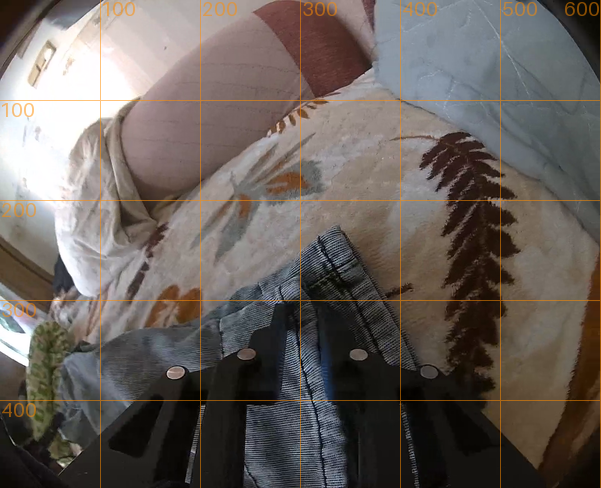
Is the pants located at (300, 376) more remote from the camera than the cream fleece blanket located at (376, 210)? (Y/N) N.
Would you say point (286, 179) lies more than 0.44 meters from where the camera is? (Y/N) N.
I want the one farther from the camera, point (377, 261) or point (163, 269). Point (163, 269).
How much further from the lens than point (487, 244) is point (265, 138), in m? 0.202 meters.
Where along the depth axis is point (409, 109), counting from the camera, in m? 0.181 meters.
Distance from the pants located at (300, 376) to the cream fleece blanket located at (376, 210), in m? 0.113 meters.
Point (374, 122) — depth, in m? 0.194 meters.
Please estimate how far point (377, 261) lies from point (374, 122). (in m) 0.151 meters.
